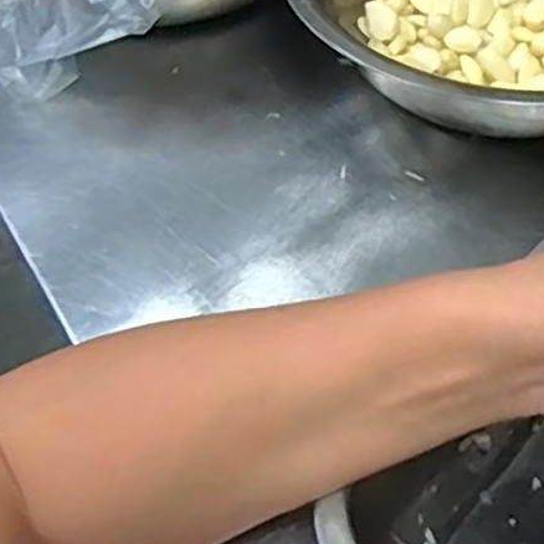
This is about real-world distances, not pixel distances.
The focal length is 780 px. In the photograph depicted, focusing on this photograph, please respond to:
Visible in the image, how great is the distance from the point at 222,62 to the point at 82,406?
0.303 metres

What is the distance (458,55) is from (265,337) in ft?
0.904

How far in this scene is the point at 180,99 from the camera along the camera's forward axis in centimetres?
51.2

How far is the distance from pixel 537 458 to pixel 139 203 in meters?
0.259

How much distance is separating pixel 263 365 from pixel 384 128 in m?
0.247

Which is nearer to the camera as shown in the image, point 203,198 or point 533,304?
point 533,304

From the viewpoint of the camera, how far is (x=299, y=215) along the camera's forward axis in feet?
1.453

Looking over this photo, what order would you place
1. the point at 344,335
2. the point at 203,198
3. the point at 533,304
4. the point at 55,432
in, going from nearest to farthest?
the point at 533,304, the point at 344,335, the point at 55,432, the point at 203,198

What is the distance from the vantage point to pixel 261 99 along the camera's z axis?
0.505 meters

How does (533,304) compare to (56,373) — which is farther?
(56,373)

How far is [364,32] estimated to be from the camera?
516mm

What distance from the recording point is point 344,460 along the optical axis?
0.282 metres

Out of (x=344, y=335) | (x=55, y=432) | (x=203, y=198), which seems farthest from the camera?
(x=203, y=198)

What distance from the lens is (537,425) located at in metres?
0.347

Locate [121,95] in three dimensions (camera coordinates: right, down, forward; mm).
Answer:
(-99, -118, 523)

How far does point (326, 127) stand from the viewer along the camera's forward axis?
489mm

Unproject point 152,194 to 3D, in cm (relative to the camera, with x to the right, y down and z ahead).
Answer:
(-6.9, -4.7, 47.2)

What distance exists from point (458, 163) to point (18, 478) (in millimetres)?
293

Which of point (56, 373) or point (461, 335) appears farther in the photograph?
point (56, 373)

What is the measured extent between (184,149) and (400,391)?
10.41 inches

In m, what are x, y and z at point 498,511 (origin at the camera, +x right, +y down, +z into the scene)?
(0.093, 0.096, 0.329)

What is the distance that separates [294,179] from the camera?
46.0 cm

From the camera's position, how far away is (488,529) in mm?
325
